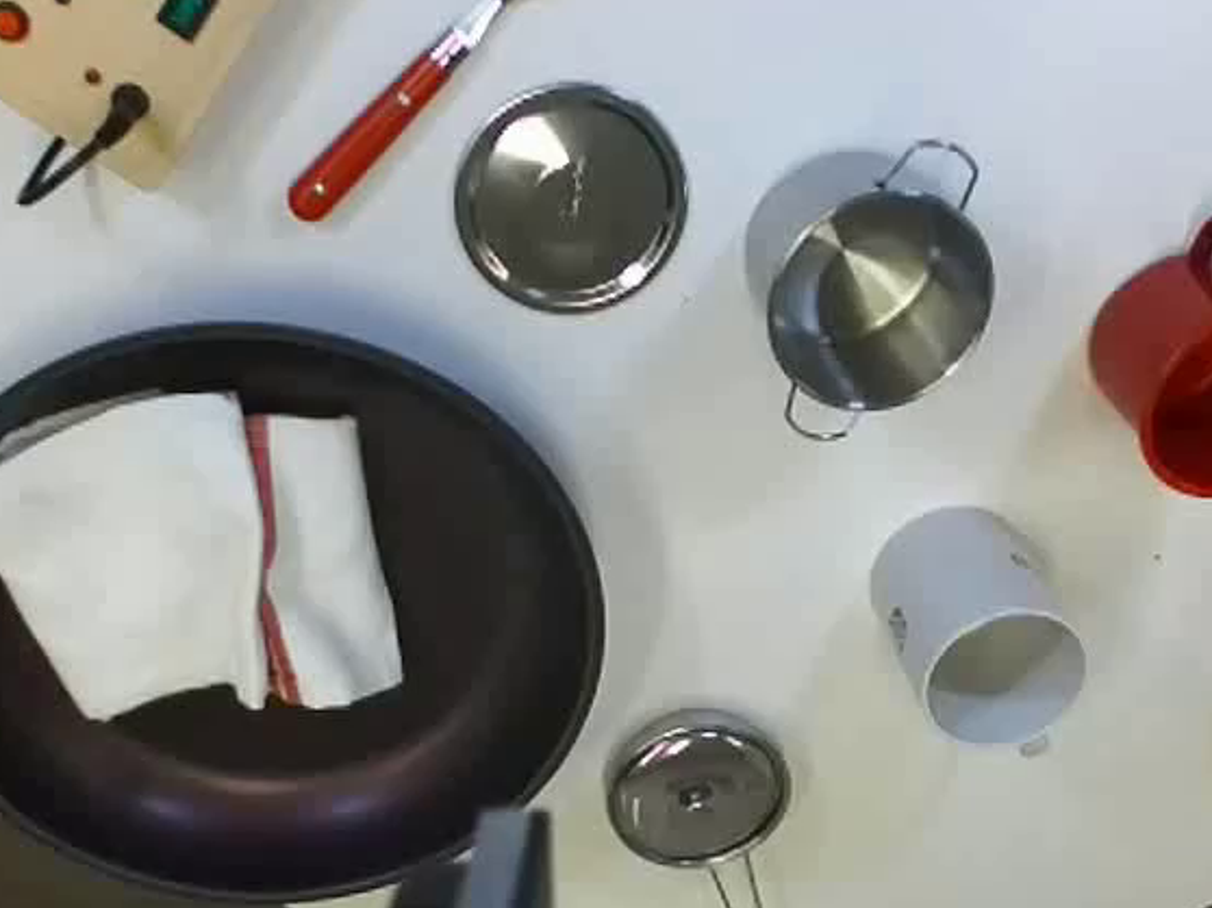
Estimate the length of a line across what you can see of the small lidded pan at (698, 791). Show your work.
True span: about 9.1 cm
Opposite edges: (672, 865), (773, 745)
Apparent span = sqrt((773 - 672)^2 + (865 - 745)^2) = 157 px
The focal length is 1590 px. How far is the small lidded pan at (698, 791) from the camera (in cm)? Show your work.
Distance from the camera = focal length * true span / apparent span = 1590 * 9.1 / 157 = 92.2 cm
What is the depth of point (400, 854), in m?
0.822
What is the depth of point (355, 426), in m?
0.708
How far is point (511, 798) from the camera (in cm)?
82.6
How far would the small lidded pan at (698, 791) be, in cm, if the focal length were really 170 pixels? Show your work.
Distance from the camera = focal length * true span / apparent span = 170 * 9.1 / 157 = 9.9 cm
